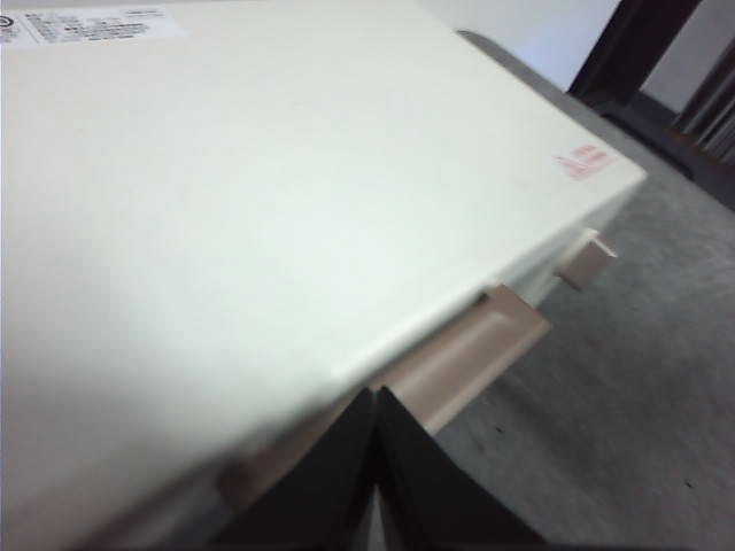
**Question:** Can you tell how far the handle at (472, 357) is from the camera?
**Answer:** 0.184 m

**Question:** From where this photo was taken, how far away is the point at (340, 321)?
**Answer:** 0.160 m

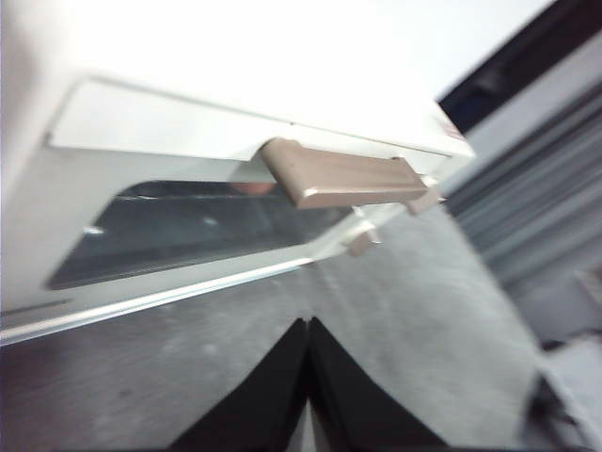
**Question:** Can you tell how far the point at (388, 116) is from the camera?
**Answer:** 0.239 m

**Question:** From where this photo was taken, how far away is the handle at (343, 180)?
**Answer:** 0.179 m

